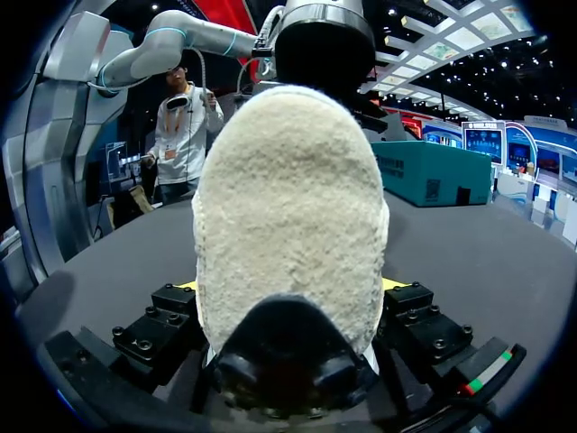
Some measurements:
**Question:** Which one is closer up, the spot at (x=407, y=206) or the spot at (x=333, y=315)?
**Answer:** The spot at (x=333, y=315)

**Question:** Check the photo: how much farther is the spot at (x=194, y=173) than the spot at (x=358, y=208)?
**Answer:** Approximately 46.0 inches

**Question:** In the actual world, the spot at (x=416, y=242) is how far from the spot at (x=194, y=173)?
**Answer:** Approximately 53.7 inches

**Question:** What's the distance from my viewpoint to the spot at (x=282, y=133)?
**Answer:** Approximately 2.2 inches

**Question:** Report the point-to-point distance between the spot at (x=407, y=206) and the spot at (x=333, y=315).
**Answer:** Approximately 15.2 inches

